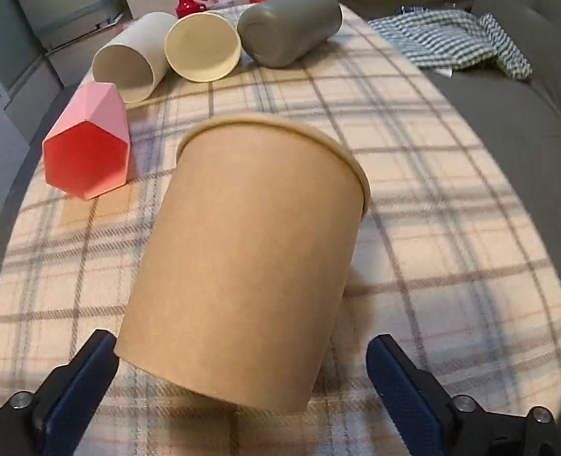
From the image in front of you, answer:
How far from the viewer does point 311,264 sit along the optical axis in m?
0.094

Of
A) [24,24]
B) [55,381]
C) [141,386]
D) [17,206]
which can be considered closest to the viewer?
[55,381]

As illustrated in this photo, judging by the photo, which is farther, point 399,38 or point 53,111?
point 53,111

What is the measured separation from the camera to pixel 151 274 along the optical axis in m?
0.089

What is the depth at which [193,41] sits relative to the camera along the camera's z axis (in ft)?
0.836

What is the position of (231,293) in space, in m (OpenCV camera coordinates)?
(-0.013, 0.017, 0.082)

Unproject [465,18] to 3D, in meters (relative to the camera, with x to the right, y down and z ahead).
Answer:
(0.578, -0.632, 0.690)

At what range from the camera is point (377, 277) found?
0.524 ft

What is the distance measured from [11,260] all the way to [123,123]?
14.0 centimetres

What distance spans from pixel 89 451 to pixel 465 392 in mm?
189

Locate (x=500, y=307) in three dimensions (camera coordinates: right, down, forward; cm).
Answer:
(12.4, 4.1, 14.2)

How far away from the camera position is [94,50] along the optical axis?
139.2 centimetres

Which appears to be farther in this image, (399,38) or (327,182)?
(399,38)

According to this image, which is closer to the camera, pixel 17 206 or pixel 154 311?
pixel 154 311

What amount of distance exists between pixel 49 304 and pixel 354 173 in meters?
0.191

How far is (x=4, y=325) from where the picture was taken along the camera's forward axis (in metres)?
0.150

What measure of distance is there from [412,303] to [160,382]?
0.132 m

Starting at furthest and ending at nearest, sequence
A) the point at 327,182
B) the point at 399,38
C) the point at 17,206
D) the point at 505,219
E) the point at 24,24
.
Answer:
the point at 24,24 > the point at 17,206 > the point at 399,38 > the point at 505,219 > the point at 327,182

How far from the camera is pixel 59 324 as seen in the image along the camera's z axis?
0.151 metres

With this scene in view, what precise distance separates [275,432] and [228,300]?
81 mm

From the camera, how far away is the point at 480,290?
0.490 ft

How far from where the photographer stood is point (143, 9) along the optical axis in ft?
4.478

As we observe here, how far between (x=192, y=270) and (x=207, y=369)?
2.7cm
